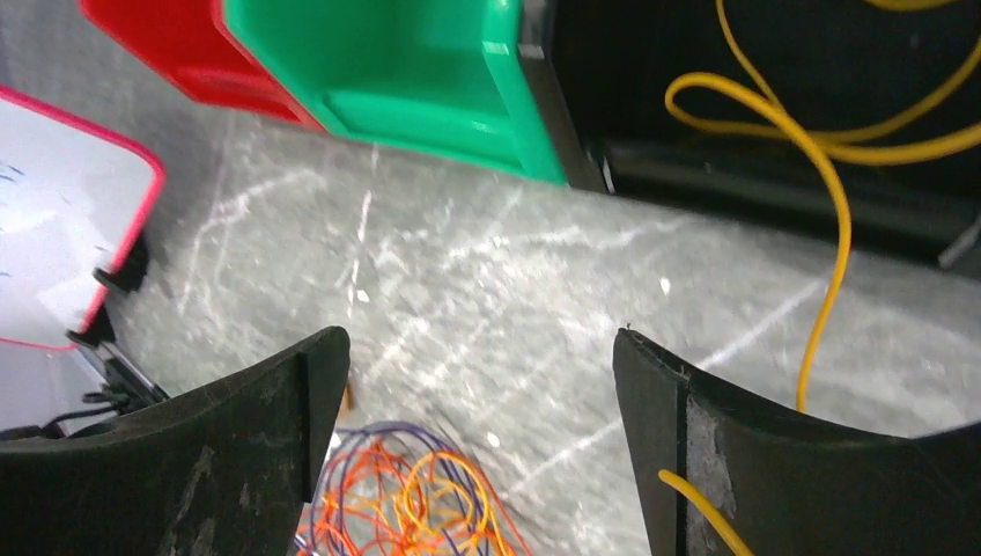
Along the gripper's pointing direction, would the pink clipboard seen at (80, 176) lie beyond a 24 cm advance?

No

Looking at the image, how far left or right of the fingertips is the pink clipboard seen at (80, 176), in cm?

left 26.2

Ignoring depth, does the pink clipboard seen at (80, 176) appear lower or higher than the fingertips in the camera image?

Higher

